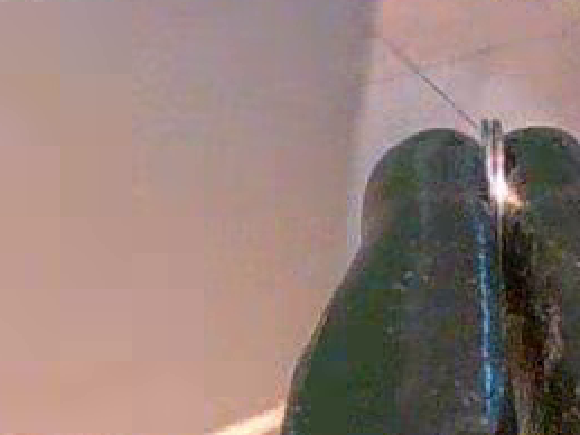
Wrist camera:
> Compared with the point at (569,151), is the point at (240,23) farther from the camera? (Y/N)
Y.
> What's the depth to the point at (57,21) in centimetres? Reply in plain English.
Relative to the camera, the point at (57,21) sits at a depth of 54.0 cm.
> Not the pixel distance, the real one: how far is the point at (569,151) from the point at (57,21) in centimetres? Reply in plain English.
The 3D distance between the point at (569,151) and the point at (57,21) comes to 49.5 cm.
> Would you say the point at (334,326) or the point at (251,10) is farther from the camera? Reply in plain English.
From the camera's viewpoint, the farther of the point at (334,326) and the point at (251,10) is the point at (251,10).
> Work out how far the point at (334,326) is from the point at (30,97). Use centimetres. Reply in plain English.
Straight-line distance, the point at (334,326) to the point at (30,97): 53.2 cm.
